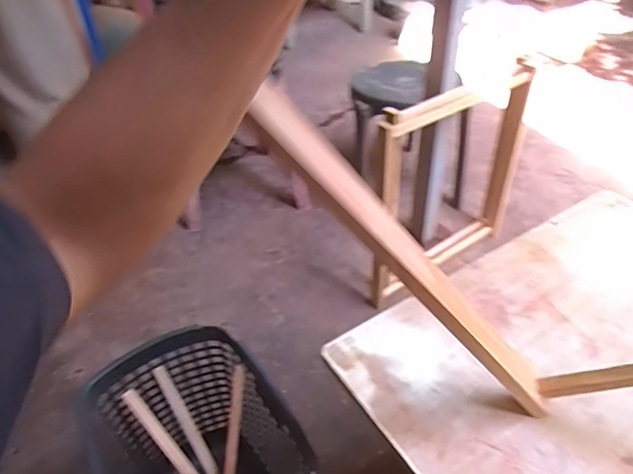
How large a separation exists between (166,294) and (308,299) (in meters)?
0.473

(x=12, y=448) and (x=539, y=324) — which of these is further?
(x=12, y=448)

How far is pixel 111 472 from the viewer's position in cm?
118.4

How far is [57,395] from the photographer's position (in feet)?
4.569

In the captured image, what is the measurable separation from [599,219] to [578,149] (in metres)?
1.627

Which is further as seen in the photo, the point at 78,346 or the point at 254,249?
the point at 254,249

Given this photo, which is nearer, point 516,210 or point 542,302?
point 542,302

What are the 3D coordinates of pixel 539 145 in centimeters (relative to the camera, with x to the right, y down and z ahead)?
(105.3, -43.5, 234.9)

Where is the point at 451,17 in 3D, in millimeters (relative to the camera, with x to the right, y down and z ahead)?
(351, -573, 1295)

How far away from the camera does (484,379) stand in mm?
666

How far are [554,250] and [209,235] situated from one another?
4.161ft

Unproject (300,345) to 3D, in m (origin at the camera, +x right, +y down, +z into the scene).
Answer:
(-0.045, 0.312, 1.427)

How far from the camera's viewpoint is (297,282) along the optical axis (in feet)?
5.518

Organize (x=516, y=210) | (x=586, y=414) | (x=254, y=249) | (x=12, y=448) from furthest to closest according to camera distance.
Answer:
(x=516, y=210), (x=254, y=249), (x=12, y=448), (x=586, y=414)

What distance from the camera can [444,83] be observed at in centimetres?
136.7

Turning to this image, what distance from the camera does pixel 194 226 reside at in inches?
75.50

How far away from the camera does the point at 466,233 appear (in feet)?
5.803

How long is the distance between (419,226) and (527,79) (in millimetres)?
590

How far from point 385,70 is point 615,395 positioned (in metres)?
1.577

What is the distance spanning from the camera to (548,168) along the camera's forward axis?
7.210 feet

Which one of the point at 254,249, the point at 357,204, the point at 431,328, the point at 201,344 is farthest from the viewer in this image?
the point at 254,249

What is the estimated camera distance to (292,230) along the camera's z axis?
184.7cm

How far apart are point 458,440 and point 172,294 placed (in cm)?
124.1
